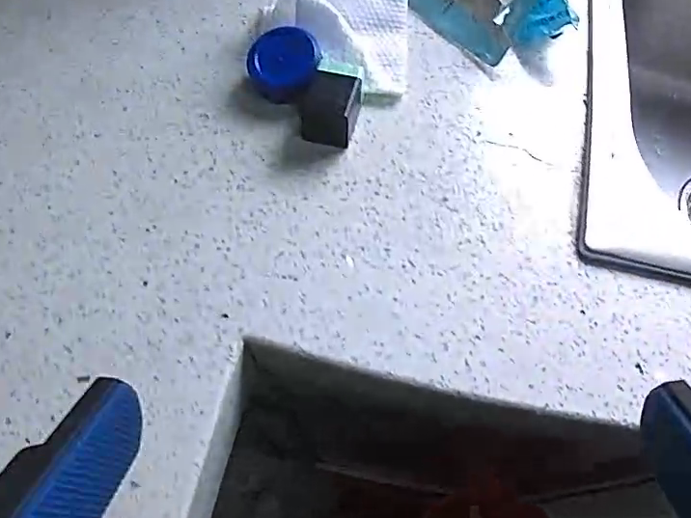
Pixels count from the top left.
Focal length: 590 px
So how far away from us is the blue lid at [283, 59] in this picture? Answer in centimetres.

32.8 cm.

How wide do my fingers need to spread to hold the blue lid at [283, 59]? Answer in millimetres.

44 mm.

